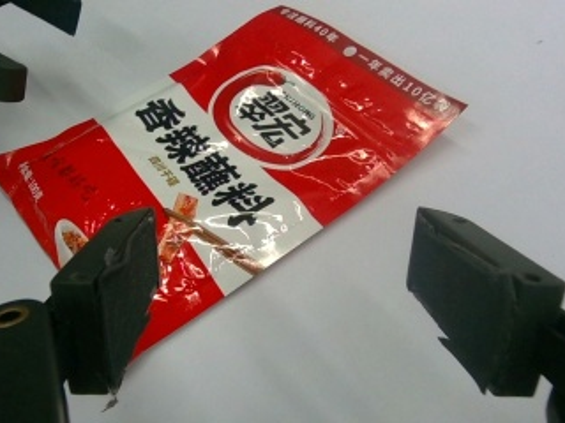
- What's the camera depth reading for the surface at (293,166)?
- 0.212 metres, roughly.
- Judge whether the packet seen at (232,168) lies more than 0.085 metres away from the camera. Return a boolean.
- True
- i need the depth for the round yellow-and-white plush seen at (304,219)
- This photo doesn't show any round yellow-and-white plush.
